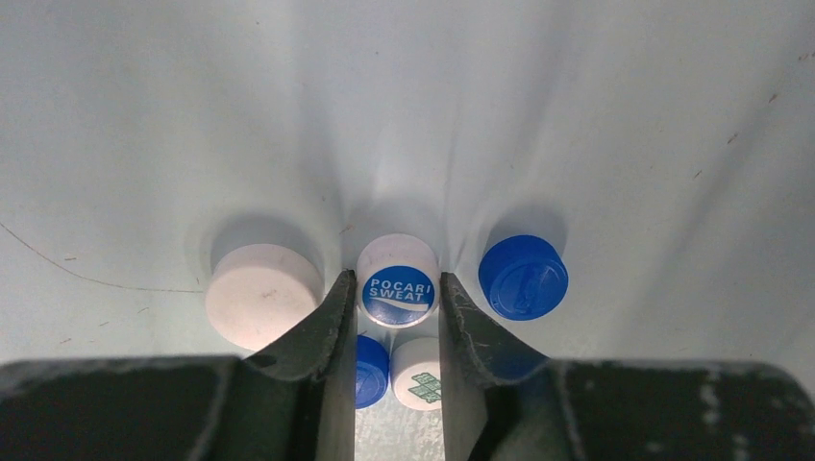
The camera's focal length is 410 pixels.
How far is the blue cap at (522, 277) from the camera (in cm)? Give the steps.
True span ≈ 3.1 cm
Opposite edges: (504, 240), (542, 315)
Apparent span = sqrt((542 - 504)^2 + (315 - 240)^2) = 84 px
Depth = focal length * true span / apparent span = 410 * 3.1 / 84 = 15.1 cm
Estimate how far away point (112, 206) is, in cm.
13.3
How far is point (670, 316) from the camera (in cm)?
17.1
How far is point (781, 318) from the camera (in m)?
0.176
